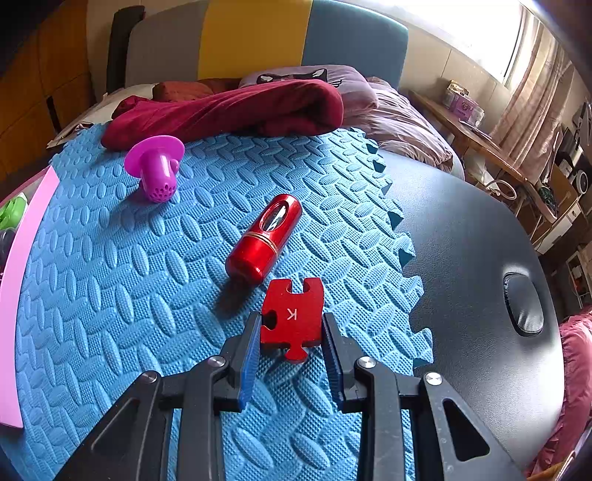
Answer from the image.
Question: I'd like the distance from the camera to the maroon cloth near (x=291, y=107). Answer in a sentence.
Answer: The camera is 21cm from the maroon cloth near (x=291, y=107).

Question: Tell me if the red lipstick-like tube near (x=254, y=256) would slide into a 1cm opening without touching the sides. Yes or no?
Answer: no

